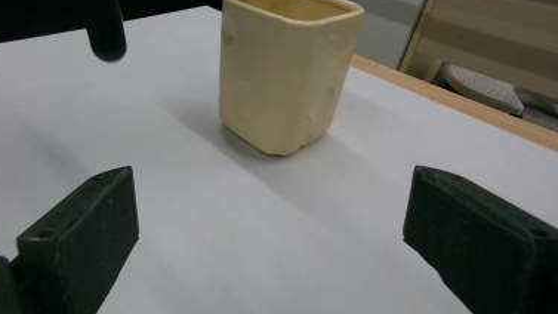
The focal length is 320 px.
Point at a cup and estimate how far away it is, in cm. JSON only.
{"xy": [286, 65], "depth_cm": 20.6}
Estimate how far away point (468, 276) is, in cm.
7.7
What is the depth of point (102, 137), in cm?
26.8
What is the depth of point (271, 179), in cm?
24.4
